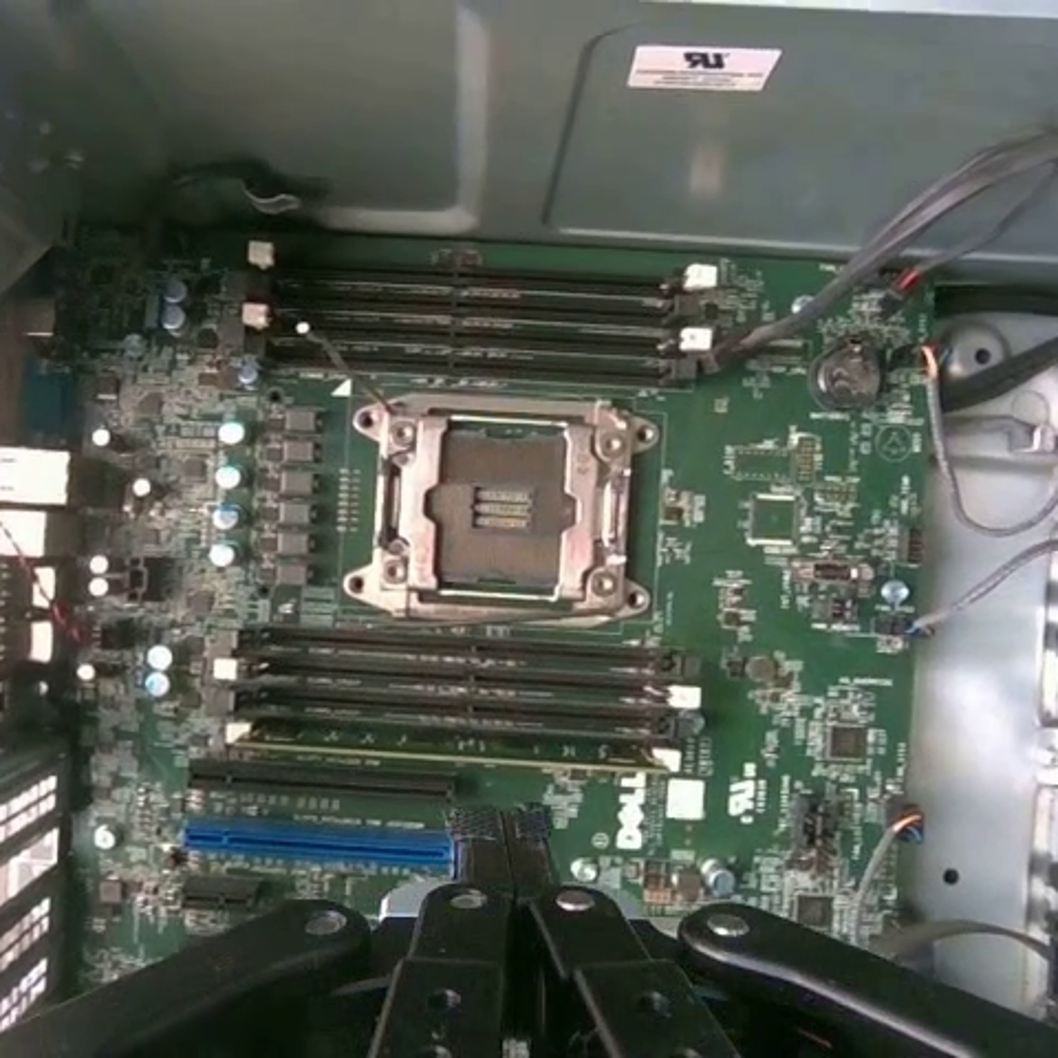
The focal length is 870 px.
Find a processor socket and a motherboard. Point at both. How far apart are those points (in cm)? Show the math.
Processor socket: at (501, 490), depth: about 29.6 cm
Motherboard: at (448, 541), depth: about 29.6 cm
Difference in the image plane: about 2.5 cm
Depth difference = 29.6 - 29.6 = 0.0 cm
Straight-line distance = sqrt(difference in the image plane^2 + depth difference^2) = sqrt(2.5^2 + 0.0^2) = 2.5 cm
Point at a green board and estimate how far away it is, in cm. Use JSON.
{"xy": [776, 505], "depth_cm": 29.7}
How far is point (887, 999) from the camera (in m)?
0.082
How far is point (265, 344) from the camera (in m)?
0.284
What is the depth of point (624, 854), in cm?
29.7
